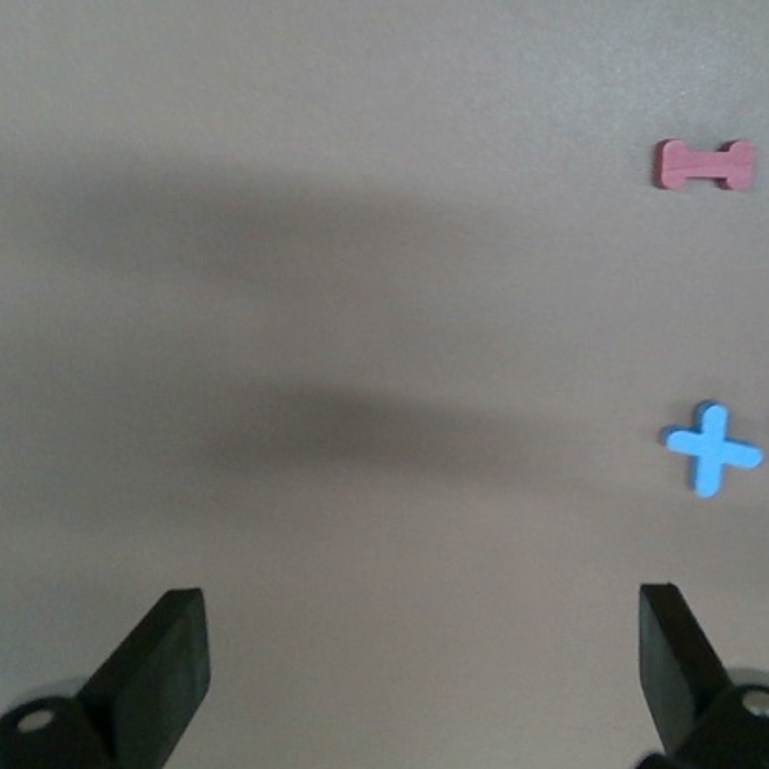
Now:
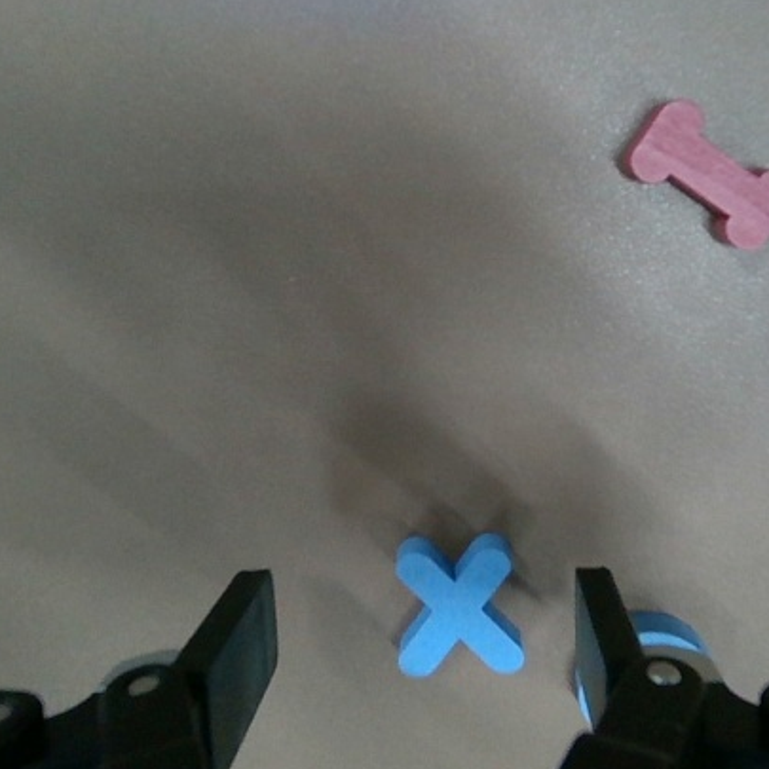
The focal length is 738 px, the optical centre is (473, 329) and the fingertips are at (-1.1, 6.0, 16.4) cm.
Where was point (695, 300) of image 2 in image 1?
[734, 224]
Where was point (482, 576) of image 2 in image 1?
[714, 424]
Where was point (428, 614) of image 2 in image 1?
[698, 459]
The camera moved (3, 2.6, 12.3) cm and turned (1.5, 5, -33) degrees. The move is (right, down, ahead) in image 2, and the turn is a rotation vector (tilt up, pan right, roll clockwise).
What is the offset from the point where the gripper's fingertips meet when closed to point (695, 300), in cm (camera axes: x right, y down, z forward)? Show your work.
Same point in image 1: (734, 224)
Lens distortion: small
Corrected for the turn = (734, 224) rotated by (-1.5, -5, 33) degrees = (676, 382)
Parallax in y = 382 − 300 = 82 px
Pixels from centre = 382 − 329 = 53 px
Depth = (focal length × move down − pixels from centre × move ahead) / parallax = (738 × 2.6 − 53 × 12.3) / 82 = (1918.8 − 651.9) / 82 = 1266.9 / 82 = 15.5 cm
Right of the camera = (x − centre x) × depth / focal length = (695 − 473) × 15.5 / 738 = 4.7 cm
Down from the camera = (y − centre y) × depth / focal length = (300 − 329) × 15.5 / 738 = -0.6 cm
Offset = (right, down, depth) − fingertips = (4.7, -0.6, 15.5) − (-1.1, 6.0, 16.4) = (5.8, -6.6, -0.9) cm
If I closed now, would that point be between the fingertips? no
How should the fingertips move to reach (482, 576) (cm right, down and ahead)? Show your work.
Same point in image 1: (714, 424)
Lens distortion: small
Corrected for the turn = (714, 424) rotated by (-1.5, -5, 33) degrees = (555, 537)
Parallax in x = 555 − 482 = 73 px
Pixels from centre = 555 − 473 = 82 px
Depth = (focal length × move right − pixels from centre × move ahead) / parallax = (738 × 3 − 82 × 12.3) / 73 = (2214 − 1008.6) / 73 = 1205.4 / 73 = 16.5 cm
Right of the camera = (x − centre x) × depth / focal length = (482 − 473) × 16.5 / 738 = 0.2 cm
Down from the camera = (y − centre y) × depth / focal length = (576 − 329) × 16.5 / 738 = 5.5 cm
Offset = (right, down, depth) − fingertips = (0.2, 5.5, 16.5) − (-1.1, 6.0, 16.4) = (1.3, -0.5, 0.1) cm
If I closed now, would that point be between the fingertips? yes
